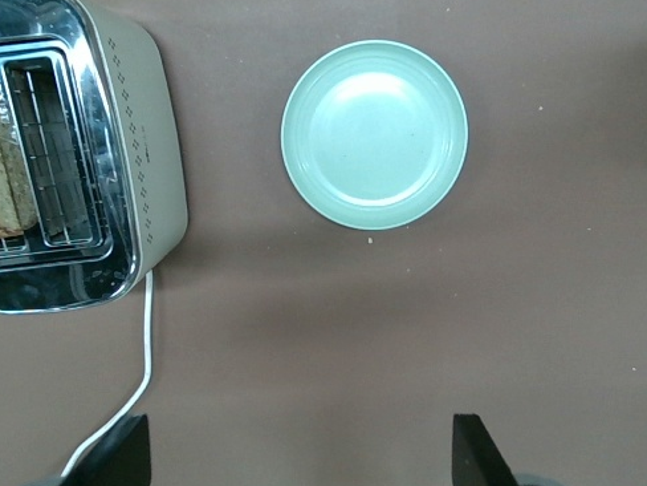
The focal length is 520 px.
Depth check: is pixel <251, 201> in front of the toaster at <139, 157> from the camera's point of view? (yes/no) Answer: no
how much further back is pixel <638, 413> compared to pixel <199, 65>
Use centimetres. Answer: approximately 11.2 cm
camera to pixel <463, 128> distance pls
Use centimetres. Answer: approximately 54.3 cm
